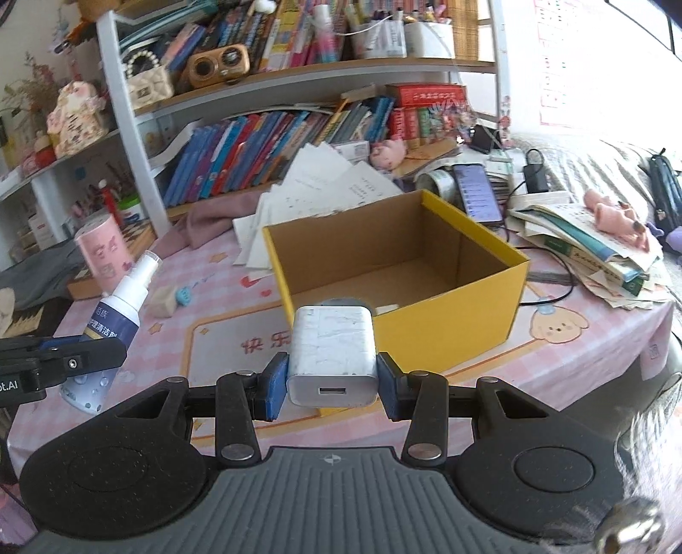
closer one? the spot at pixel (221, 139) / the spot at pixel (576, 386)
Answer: It looks like the spot at pixel (576, 386) is nearer.
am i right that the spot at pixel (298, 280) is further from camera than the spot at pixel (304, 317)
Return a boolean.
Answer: True
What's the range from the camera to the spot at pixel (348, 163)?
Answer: 73.1 centimetres, roughly.
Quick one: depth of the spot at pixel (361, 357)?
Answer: Around 12.6 centimetres.
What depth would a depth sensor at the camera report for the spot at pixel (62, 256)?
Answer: About 58.1 centimetres from the camera.
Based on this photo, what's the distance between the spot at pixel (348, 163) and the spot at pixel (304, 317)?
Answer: That's roughly 66.4 centimetres.
